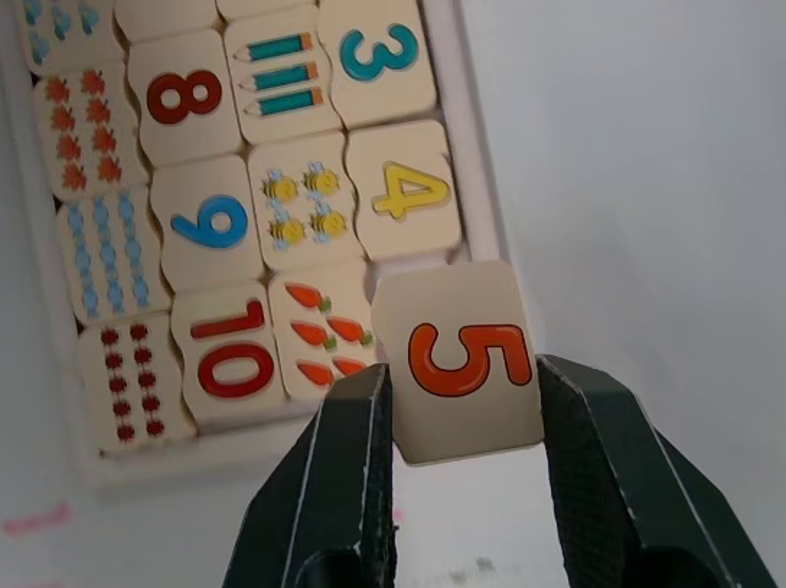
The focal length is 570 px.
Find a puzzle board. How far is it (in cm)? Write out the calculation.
Pixel: (459, 173)
Edges: (36, 246), (488, 171)
Apparent size = sqrt((488 - 36)**2 + (246 - 171)**2) = 458 px
Real size ~ 12.9 cm
Distance = focal length * real size / apparent size = 570 * 12.9 / 458 = 16.1 cm
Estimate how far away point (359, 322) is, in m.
0.15
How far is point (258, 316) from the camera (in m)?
0.15
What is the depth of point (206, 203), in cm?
15.5
